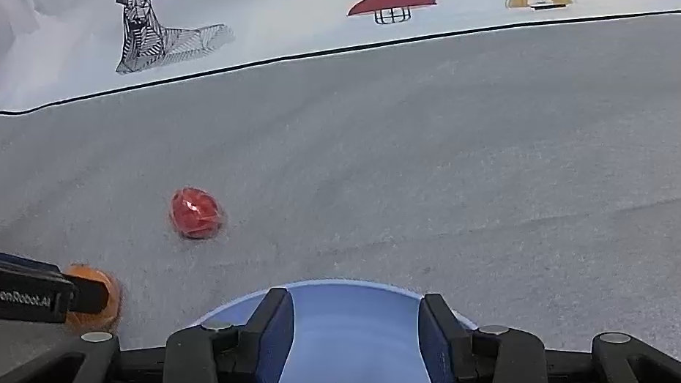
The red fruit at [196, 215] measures 3 centimeters across.
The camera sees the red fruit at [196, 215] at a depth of 33 centimeters.
